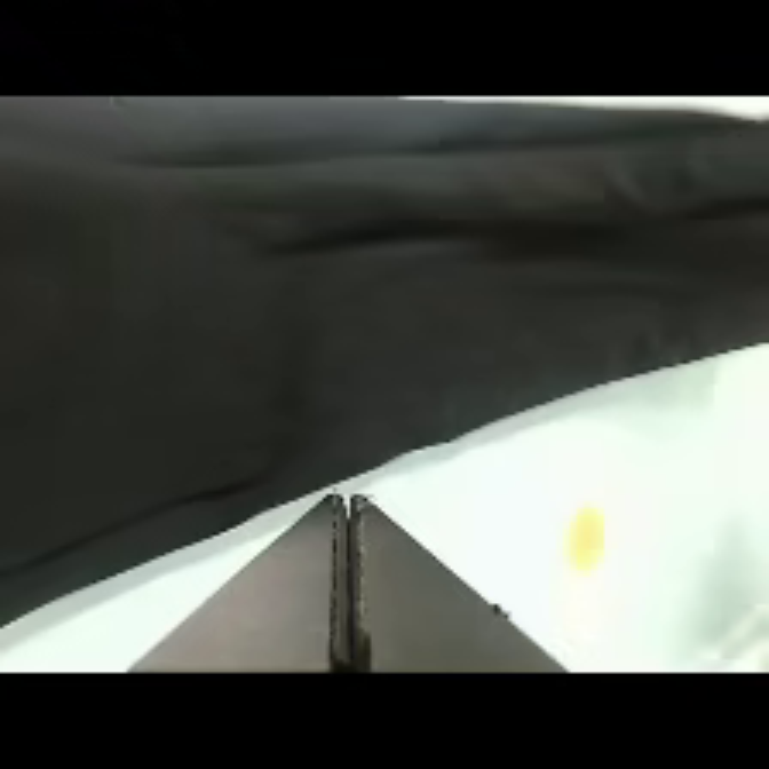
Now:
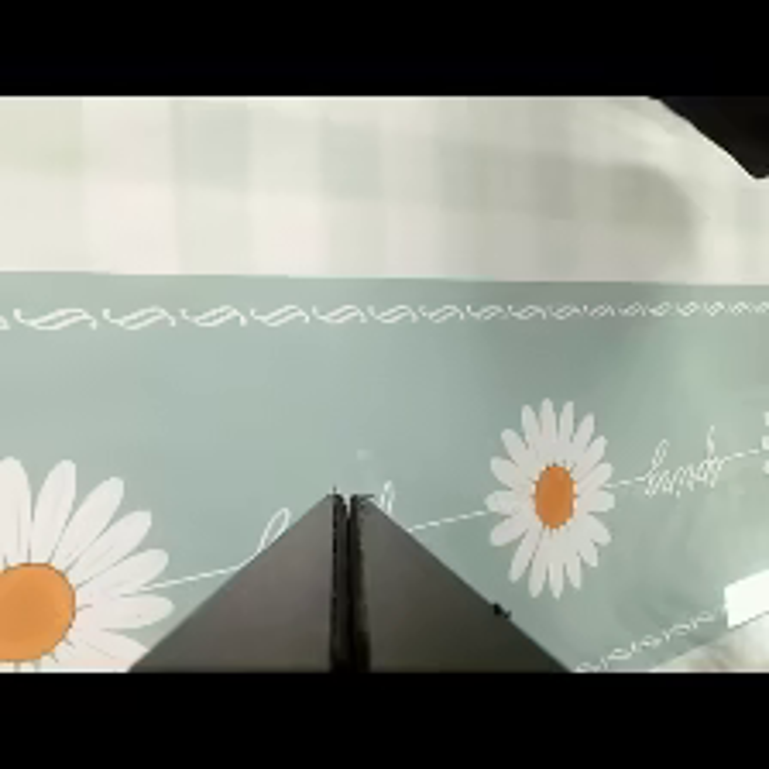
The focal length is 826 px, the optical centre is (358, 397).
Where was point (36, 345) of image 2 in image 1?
out of view
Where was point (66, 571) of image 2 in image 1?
out of view
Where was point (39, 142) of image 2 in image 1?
out of view
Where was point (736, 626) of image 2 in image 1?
out of view
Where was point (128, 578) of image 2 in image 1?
out of view
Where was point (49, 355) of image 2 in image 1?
out of view
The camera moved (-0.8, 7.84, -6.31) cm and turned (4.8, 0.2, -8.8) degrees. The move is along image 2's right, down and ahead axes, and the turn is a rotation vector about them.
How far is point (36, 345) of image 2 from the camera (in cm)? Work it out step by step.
Same point in image 1: out of view, so can't triangulate
Estimated depth ≈ 32.4 cm
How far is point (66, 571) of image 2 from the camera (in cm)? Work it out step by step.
Same point in image 1: out of view, so can't triangulate
Estimated depth ≈ 32.8 cm
